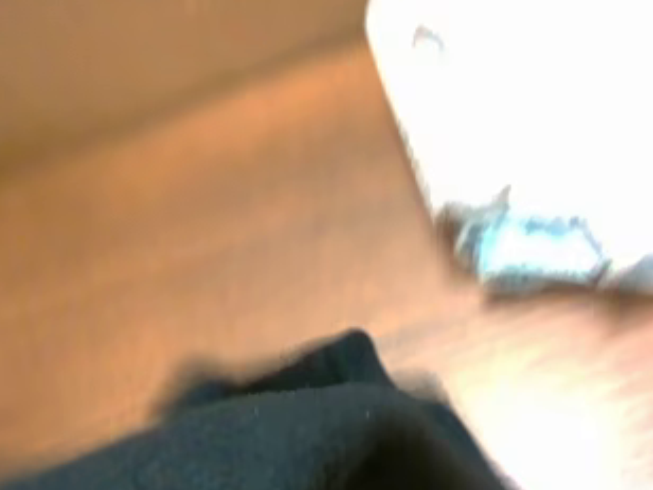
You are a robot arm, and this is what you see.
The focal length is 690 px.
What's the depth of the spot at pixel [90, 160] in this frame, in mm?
599 millimetres or so.
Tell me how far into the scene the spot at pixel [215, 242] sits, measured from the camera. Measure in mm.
That's 519 millimetres.
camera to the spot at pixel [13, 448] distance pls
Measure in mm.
Approximately 476 millimetres.
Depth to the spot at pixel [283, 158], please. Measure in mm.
About 543 millimetres from the camera.
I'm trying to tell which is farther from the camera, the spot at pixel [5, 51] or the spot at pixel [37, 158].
The farther one is the spot at pixel [37, 158].
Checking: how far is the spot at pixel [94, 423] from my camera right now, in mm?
471 millimetres.
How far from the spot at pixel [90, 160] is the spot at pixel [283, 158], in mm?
~188 millimetres
